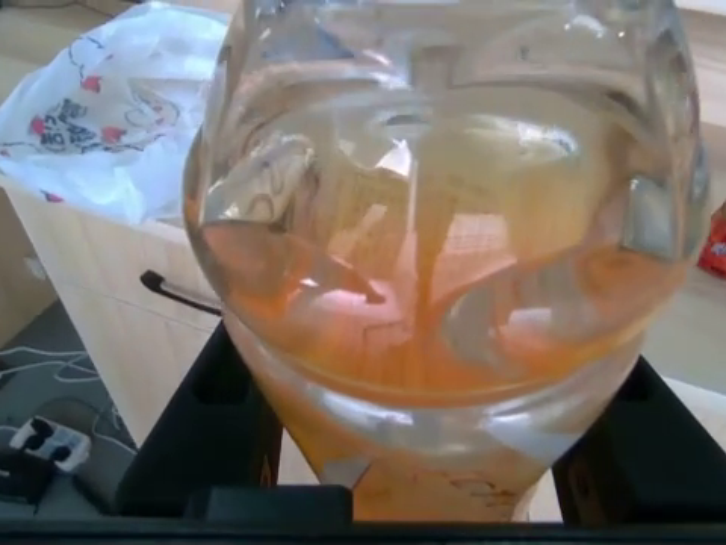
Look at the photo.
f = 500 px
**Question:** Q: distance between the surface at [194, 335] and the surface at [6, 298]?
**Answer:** 116.5 centimeters

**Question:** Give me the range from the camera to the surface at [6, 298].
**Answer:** 134.5 centimeters

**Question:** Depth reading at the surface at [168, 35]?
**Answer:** 53.8 centimeters

